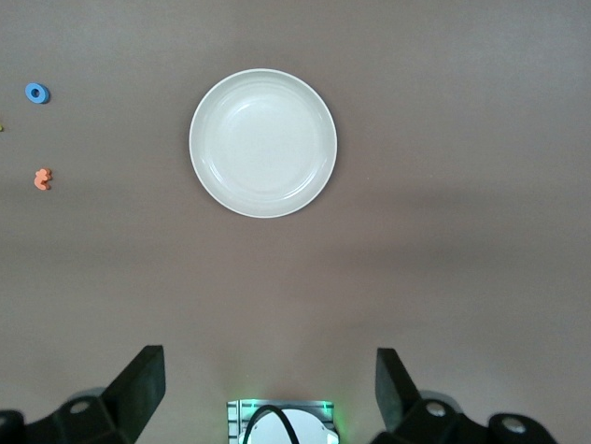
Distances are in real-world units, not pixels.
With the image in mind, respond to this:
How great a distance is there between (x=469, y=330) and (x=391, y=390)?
56.6 centimetres

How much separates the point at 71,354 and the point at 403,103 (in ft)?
2.202

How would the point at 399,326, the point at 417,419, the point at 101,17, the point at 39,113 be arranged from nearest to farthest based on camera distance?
the point at 417,419, the point at 101,17, the point at 39,113, the point at 399,326

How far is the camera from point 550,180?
530mm

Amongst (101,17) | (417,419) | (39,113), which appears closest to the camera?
(417,419)

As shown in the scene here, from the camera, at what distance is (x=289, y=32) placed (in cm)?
46.4

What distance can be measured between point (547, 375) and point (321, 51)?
667mm

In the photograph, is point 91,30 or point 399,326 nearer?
point 91,30

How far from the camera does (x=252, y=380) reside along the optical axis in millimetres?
635

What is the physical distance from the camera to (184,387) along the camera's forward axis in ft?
2.090

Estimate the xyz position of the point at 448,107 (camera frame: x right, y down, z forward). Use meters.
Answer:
(0.211, -0.159, 0.496)

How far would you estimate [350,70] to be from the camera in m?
0.480

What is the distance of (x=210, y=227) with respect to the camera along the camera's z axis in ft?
1.794

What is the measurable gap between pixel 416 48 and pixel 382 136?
121mm

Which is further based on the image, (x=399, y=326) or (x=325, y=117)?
(x=399, y=326)

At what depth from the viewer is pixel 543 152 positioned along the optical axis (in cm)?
51.7

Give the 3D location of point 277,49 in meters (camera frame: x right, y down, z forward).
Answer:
(-0.023, -0.225, 0.471)

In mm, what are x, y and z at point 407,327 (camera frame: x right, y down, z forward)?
(188, 178, 604)

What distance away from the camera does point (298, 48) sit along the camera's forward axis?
1.544ft

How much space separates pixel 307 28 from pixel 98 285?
1.622ft

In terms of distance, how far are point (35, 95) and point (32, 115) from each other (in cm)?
2.8

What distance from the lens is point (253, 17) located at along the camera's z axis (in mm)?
458

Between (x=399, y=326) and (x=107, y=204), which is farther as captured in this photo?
(x=399, y=326)
